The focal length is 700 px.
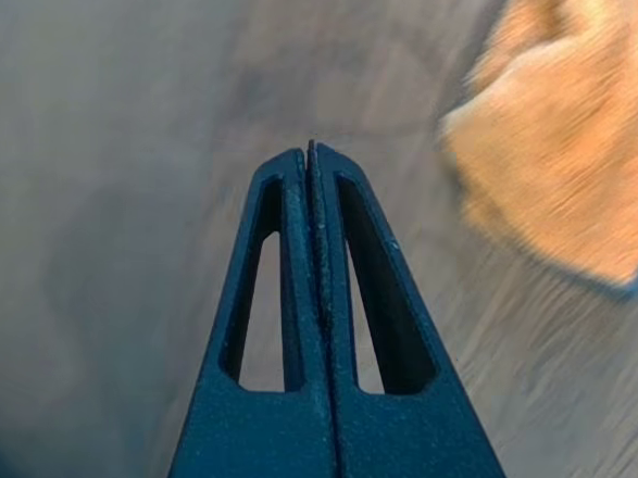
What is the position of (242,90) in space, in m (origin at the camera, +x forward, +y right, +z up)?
(0.368, -0.042, 0.079)

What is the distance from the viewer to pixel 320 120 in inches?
14.52

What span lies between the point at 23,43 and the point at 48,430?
27.9 cm

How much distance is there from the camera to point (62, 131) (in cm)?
39.6

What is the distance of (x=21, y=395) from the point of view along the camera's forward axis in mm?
490

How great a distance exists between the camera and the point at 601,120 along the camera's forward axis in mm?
307

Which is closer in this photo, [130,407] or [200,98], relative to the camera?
[200,98]

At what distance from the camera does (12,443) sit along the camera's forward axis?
1.682 ft

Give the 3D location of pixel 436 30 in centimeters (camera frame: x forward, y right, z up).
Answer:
(34.0, 5.5, 10.1)

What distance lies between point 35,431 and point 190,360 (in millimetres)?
149

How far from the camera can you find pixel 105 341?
45.6 cm

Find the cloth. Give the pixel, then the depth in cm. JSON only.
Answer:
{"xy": [595, 121], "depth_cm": 30.8}

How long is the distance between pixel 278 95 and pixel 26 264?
206 millimetres

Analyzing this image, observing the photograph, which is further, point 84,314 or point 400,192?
point 84,314

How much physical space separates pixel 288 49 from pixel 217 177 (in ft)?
0.274

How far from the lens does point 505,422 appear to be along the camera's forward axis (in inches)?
16.80

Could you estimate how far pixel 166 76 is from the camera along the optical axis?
371 millimetres

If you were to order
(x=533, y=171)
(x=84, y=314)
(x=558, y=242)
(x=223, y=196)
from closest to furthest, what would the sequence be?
(x=533, y=171), (x=558, y=242), (x=223, y=196), (x=84, y=314)
